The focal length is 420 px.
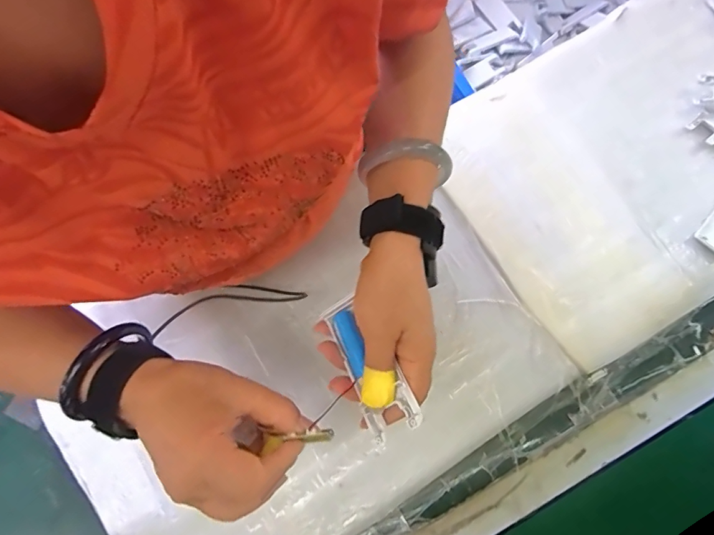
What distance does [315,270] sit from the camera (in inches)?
20.20

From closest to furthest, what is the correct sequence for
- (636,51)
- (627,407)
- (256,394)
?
(256,394)
(627,407)
(636,51)

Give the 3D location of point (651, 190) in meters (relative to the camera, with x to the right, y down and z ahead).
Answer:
(0.352, -0.093, 0.474)

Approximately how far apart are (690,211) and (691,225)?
17 mm

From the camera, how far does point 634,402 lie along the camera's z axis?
0.44m

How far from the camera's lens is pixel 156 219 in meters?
0.27

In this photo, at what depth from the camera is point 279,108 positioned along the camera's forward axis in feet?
0.74

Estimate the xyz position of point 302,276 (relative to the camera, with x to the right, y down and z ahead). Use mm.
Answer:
(-62, 11, 511)

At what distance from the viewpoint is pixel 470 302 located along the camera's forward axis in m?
0.48

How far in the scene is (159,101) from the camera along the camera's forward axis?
19.2 centimetres

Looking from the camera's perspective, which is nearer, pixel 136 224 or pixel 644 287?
pixel 136 224

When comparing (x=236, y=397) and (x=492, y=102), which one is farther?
(x=492, y=102)

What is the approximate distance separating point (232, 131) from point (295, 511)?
391 millimetres

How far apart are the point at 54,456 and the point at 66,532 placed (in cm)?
8.3

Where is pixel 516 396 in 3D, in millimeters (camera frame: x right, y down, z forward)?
(177, 143, 452)

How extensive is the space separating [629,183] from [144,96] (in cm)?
51.1

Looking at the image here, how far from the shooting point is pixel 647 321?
451 millimetres

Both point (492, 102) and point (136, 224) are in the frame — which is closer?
point (136, 224)

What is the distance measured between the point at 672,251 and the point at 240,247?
0.47 m

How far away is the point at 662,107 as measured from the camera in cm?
49.4

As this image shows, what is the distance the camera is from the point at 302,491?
455 millimetres

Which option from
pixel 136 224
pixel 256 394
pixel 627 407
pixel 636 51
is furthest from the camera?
pixel 636 51

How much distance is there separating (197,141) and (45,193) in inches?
3.05
